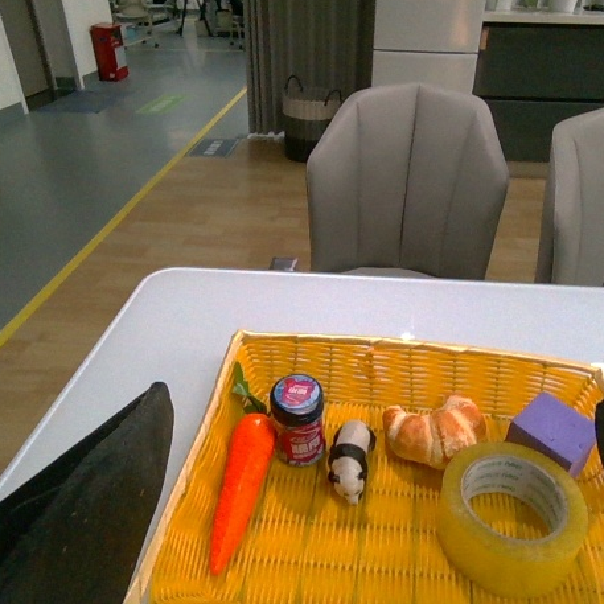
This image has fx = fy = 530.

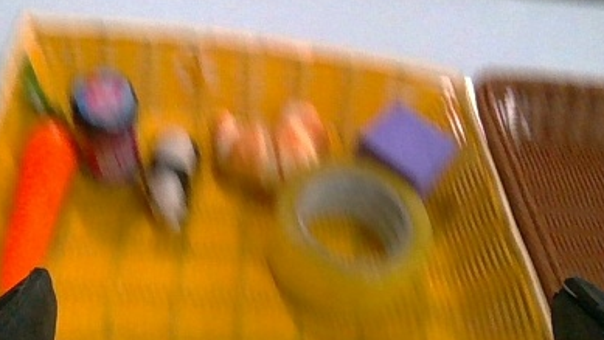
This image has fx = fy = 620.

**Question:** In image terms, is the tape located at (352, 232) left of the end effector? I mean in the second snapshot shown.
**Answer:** No.

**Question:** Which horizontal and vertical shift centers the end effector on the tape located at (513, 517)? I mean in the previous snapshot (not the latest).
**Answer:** Right: 14.8 centimeters; down: 32.1 centimeters.

